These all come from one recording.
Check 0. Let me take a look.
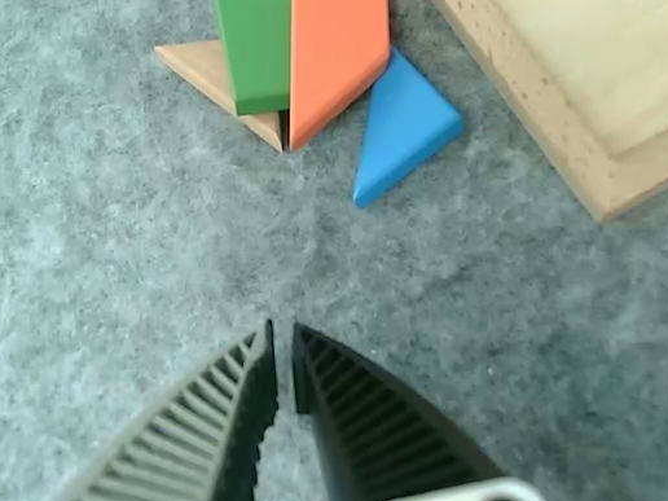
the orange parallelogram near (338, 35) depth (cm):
14.5
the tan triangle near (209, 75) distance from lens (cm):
15.1
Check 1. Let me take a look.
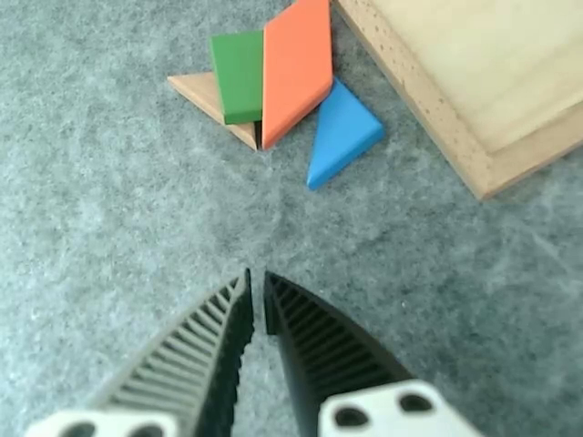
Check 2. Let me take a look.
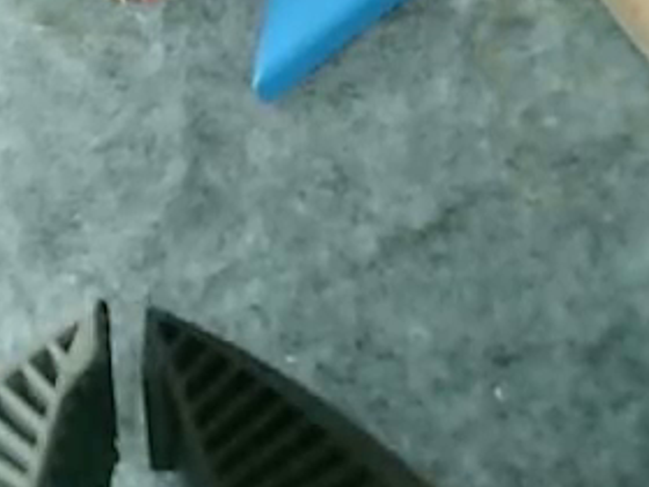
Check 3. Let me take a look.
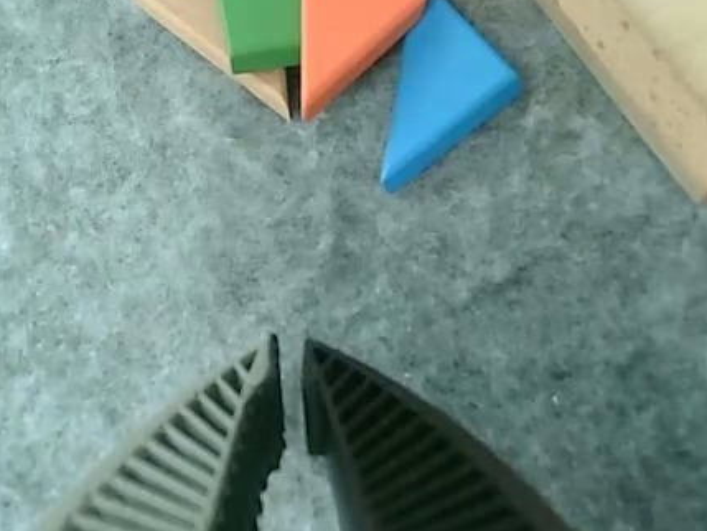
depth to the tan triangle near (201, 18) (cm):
15.1
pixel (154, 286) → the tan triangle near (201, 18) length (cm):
5.5
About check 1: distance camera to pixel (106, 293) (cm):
15.4
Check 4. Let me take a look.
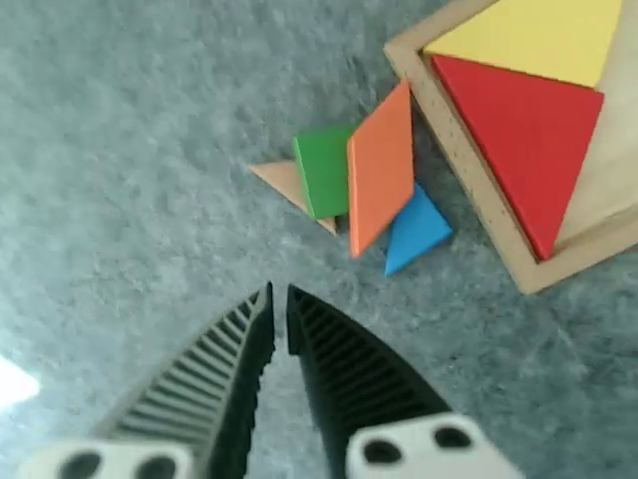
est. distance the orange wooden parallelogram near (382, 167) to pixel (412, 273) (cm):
4.8
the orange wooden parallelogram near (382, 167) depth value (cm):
17.7
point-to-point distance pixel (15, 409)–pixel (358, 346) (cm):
20.5
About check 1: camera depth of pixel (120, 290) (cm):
15.3
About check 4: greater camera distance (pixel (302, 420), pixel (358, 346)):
pixel (302, 420)
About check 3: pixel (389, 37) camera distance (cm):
14.3
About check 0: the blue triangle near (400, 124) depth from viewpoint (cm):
14.2
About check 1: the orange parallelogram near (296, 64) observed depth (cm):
14.7
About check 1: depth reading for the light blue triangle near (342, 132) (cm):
14.2
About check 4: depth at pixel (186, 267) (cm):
19.8
